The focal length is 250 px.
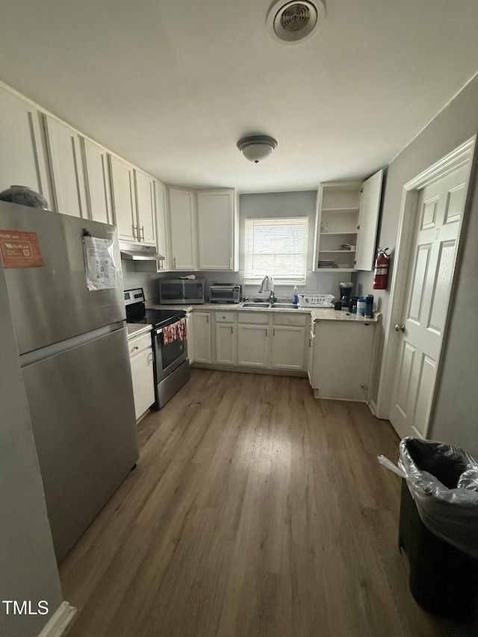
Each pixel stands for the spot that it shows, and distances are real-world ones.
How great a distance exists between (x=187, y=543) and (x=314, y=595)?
0.66m

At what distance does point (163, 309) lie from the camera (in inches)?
124

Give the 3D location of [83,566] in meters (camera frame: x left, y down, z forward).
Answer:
(0.78, 1.24, 1.23)

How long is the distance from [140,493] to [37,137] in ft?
7.75

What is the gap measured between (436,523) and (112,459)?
5.50ft

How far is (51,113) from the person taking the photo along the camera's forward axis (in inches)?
62.2

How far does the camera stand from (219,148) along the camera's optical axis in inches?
83.0

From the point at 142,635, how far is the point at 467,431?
1.75m

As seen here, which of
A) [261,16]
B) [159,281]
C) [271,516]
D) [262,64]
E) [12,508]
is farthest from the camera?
[159,281]

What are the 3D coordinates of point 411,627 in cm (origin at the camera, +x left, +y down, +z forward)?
(-71, 127, 101)

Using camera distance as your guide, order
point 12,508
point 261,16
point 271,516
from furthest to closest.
point 271,516 > point 261,16 > point 12,508

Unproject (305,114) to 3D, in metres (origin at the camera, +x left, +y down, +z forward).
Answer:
(-0.44, -1.36, 1.64)

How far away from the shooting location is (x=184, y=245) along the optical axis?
3.37 metres

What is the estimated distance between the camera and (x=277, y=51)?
3.78ft

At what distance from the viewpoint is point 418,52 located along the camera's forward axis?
115 cm

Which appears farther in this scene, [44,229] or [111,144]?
[111,144]

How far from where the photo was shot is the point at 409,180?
197 centimetres

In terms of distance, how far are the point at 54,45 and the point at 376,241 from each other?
2727mm

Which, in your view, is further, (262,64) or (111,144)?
(111,144)

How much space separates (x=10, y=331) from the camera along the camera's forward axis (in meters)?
0.82

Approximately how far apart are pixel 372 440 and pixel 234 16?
278cm

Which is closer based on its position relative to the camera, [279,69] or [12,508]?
[12,508]

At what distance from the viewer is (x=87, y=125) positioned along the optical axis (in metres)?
1.74
